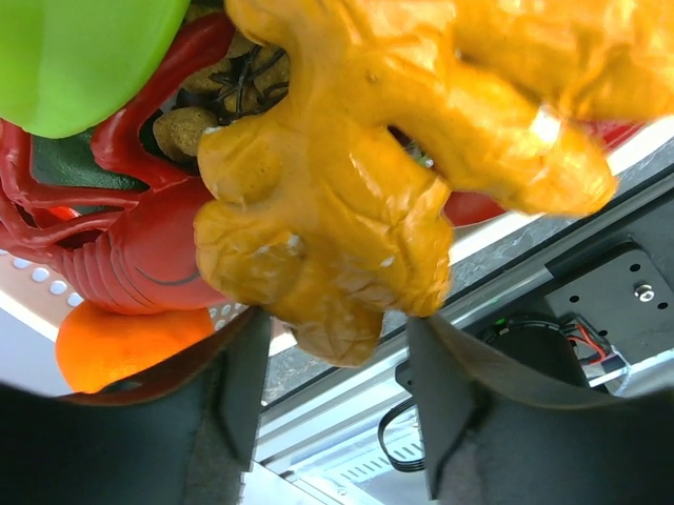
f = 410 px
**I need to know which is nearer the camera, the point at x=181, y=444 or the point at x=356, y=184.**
It looks like the point at x=181, y=444 is nearer.

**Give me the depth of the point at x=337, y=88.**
0.079 metres or so.

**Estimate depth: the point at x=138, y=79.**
0.091 metres or so.

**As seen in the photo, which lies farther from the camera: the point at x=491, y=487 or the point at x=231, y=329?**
I'd go with the point at x=231, y=329.

